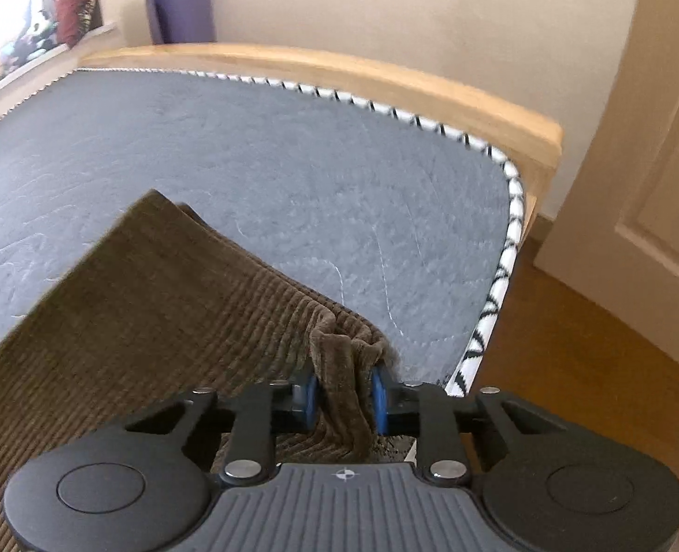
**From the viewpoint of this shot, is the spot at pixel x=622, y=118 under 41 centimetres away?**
Nope.

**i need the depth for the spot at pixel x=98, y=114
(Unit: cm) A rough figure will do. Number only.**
61

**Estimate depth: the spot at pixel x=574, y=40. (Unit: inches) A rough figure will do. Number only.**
22

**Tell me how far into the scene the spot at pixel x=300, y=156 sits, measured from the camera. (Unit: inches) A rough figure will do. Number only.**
17

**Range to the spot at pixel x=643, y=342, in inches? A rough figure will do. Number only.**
34

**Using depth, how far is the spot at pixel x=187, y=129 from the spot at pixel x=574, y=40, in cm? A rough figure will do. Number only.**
87

